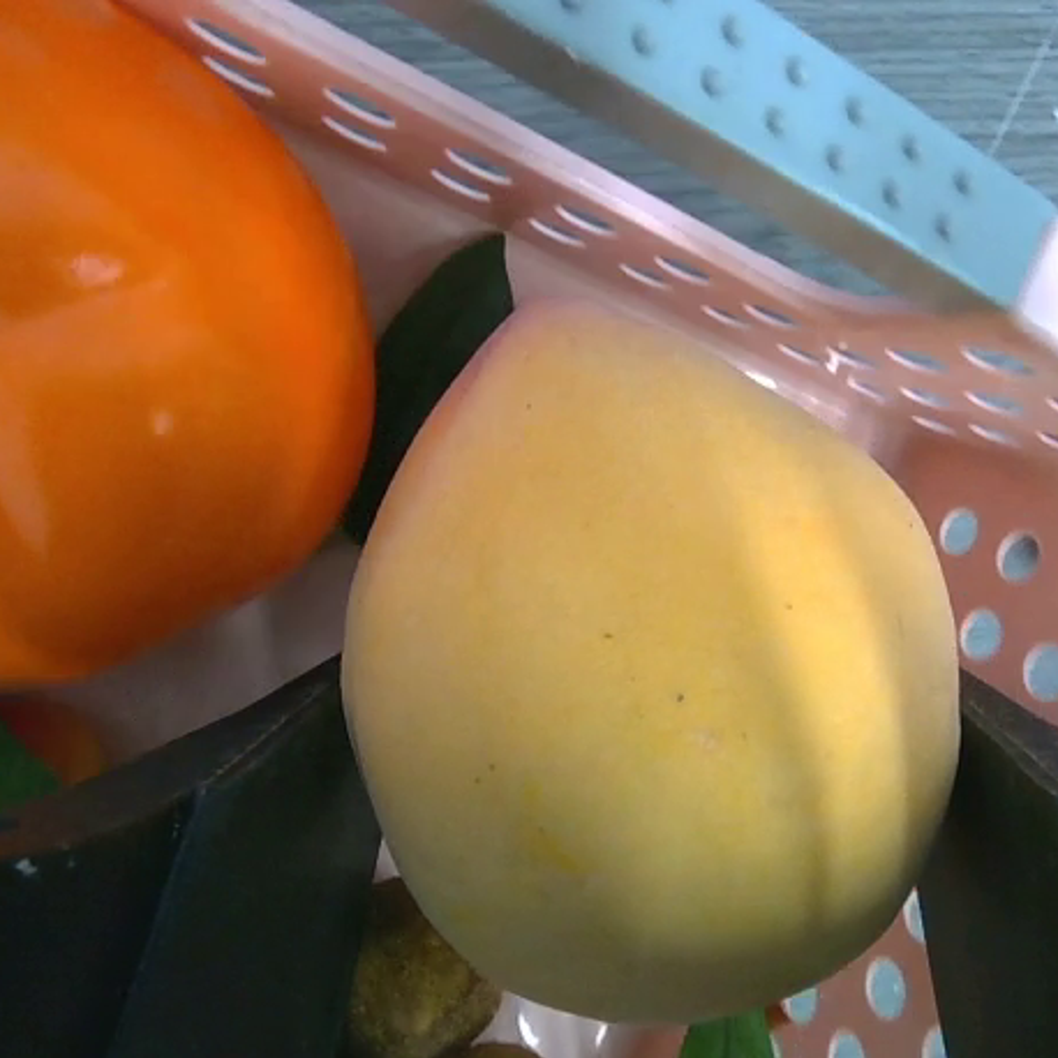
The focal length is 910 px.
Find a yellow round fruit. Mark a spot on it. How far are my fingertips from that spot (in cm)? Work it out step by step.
Where the fingertips would meet: pixel (641, 661), depth: about 14.9 cm
Yellow round fruit: pixel (650, 664), depth: about 8.7 cm
Ahead = object depth - fingertip depth = 8.7 - 14.9 = -6.2 cm
Right of the fingertips: about 0.2 cm
Down from the fingertips: about -0.7 cm
Straight-line distance = sqrt(ahead^2 + right^2 + down^2) = sqrt((-6.2)^2 + 0.2^2 + (-0.7)^2) = 6.2 cm
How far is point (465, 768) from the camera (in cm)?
8.8
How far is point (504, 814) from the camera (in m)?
0.087
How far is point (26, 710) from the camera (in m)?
0.136
